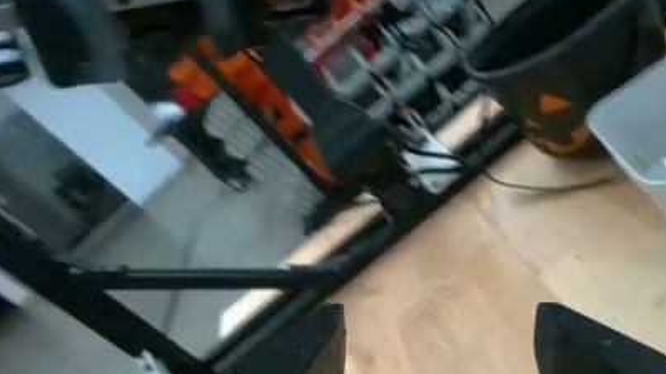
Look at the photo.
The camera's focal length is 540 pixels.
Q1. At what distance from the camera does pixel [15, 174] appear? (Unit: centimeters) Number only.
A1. 496.2

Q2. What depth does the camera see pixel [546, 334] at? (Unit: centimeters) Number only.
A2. 9.4

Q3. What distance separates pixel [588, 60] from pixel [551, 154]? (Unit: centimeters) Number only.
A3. 11.1

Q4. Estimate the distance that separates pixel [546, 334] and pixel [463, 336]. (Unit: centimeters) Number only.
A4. 39.6

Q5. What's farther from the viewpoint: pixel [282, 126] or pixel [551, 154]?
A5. pixel [282, 126]

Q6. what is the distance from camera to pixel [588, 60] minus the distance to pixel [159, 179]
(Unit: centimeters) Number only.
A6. -467.1

